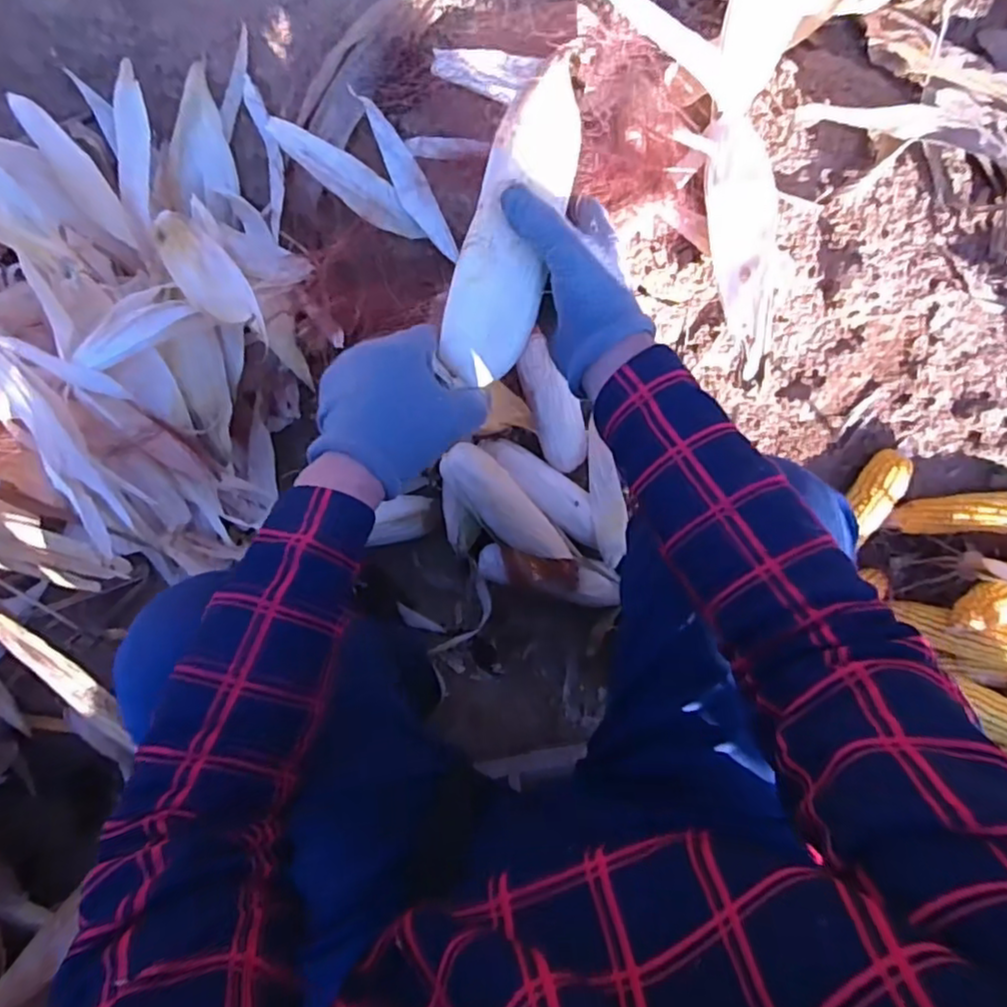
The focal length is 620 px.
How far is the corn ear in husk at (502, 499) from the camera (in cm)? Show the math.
Endpoints: (462, 442), (566, 559)
Physical size: about 17.4 cm
Size in pixels = sqrt((566 - 462)^2 + (559 - 442)^2) = 157 px
Distance = focal length * physical size / size in pixels = 620 * 17.4 / 157 = 68.7 cm
